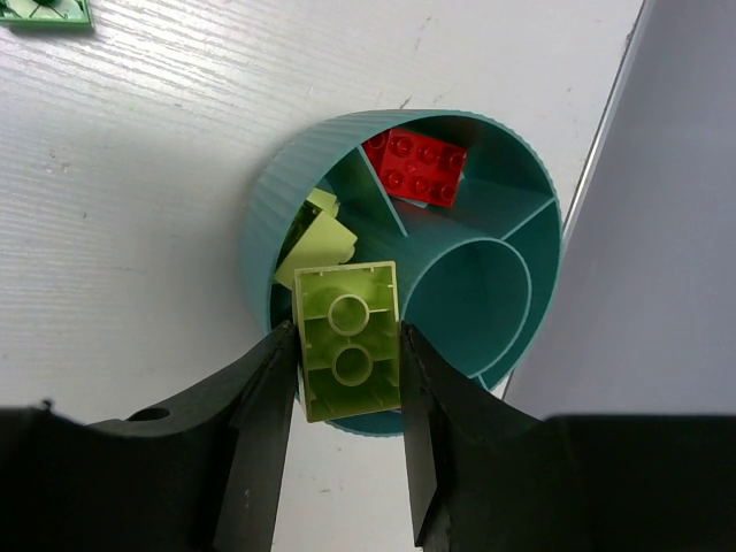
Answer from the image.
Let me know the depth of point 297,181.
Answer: Around 6.6 in.
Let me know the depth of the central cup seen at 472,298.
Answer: Around 8.3 in.
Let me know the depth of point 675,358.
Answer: Around 12.9 in.
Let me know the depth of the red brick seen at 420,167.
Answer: Around 8.9 in.
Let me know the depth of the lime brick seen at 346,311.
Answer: Around 5.7 in.
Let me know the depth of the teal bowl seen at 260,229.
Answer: Around 7.0 in.
